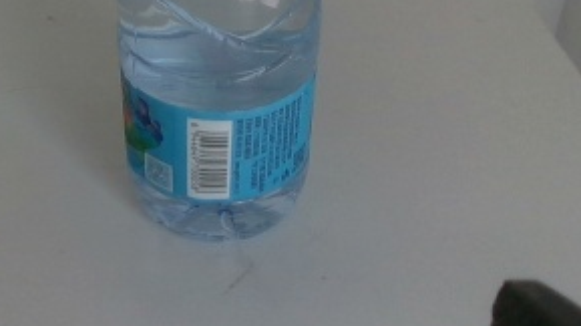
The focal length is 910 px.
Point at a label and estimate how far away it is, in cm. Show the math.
Position in the image: (210, 155)
Opposite edges: (124, 139), (307, 141)
Span in the image = sqrt((307 - 124)**2 + (141 - 139)**2) = 183 px
Physical span ~ 6.1 cm
Depth = focal length * physical span / span in the image = 910 * 6.1 / 183 = 30.3 cm
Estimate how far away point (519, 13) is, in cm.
44.8
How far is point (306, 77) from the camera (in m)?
0.288
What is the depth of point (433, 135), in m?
0.372
